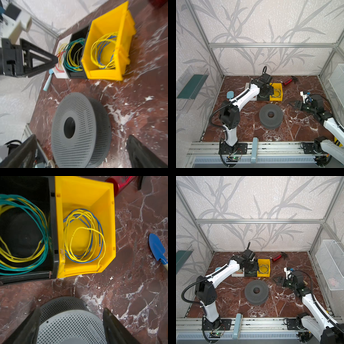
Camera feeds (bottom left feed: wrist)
Relative to the gripper, how far over to the left or right is the black bin near column 10, row 277?
Answer:
left by 11.4 centimeters
Relative to the gripper, how far over to the left or right is the blue trowel near column 158, row 248?
Answer:
right by 32.1 centimeters
In gripper-forward terms, how far away is the black bin near column 10, row 277 from the tips?
Answer:
about 8.6 centimeters
How far must you still advance to be level with the blue trowel near column 158, row 248?
Answer:
about 25.7 centimeters
